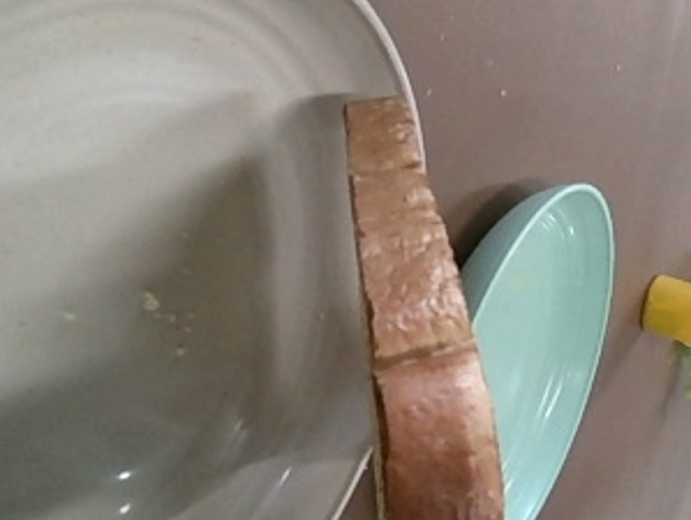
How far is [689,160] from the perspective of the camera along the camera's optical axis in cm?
70.6

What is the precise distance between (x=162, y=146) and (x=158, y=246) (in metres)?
0.03

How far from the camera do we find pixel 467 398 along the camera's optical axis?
5.23 inches

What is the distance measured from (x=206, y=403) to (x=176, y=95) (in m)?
0.09

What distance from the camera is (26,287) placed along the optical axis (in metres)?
0.20

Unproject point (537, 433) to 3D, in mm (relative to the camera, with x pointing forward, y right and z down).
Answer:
(497, 108, 98)

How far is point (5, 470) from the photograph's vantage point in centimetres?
20.5

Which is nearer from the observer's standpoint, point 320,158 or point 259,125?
point 259,125

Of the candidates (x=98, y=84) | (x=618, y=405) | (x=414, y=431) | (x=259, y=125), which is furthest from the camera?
(x=618, y=405)

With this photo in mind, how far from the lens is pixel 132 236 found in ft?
0.71

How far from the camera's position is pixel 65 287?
0.21 metres

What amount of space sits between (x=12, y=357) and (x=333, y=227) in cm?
10.5

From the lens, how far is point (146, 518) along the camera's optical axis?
24.5 cm

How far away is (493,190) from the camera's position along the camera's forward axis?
1.289 feet

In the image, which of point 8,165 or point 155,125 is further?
point 155,125

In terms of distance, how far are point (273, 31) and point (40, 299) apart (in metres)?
0.08

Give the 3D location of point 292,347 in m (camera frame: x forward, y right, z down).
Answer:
(0.278, -0.015, 0.026)

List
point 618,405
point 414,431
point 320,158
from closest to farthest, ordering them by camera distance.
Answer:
point 414,431 → point 320,158 → point 618,405

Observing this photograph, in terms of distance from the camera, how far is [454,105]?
13.40 inches

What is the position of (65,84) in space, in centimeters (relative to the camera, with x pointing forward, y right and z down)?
(18.9, -5.5, -3.5)

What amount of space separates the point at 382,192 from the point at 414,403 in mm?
64

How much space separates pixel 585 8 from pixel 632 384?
1.334 ft

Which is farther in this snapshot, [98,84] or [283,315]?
[283,315]
